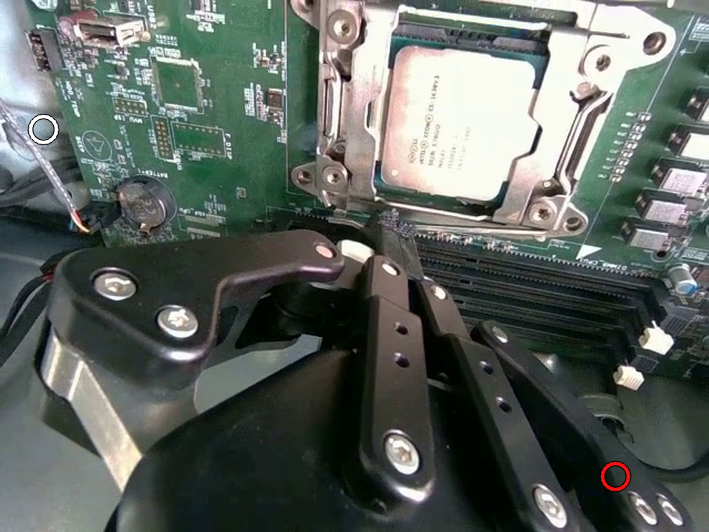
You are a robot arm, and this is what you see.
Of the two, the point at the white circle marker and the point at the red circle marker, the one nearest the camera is the point at the red circle marker.
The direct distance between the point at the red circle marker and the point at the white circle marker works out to 0.240 meters.
